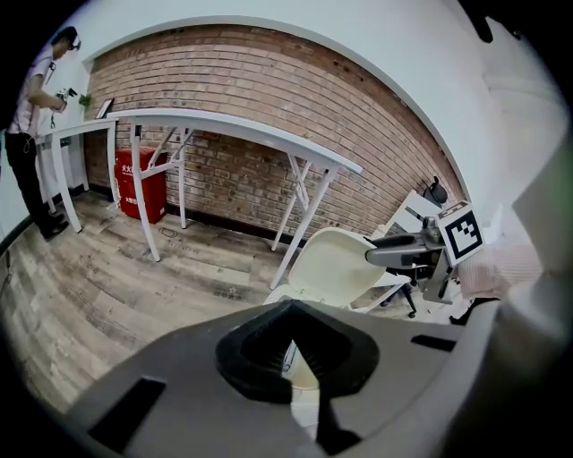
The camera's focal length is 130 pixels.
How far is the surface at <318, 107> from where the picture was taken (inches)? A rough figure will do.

25

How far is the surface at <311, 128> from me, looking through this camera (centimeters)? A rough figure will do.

71

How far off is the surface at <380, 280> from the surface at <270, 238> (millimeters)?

859

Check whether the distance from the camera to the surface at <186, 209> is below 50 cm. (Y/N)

N

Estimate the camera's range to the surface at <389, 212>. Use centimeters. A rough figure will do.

109

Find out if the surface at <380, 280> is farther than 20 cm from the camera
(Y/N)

Y

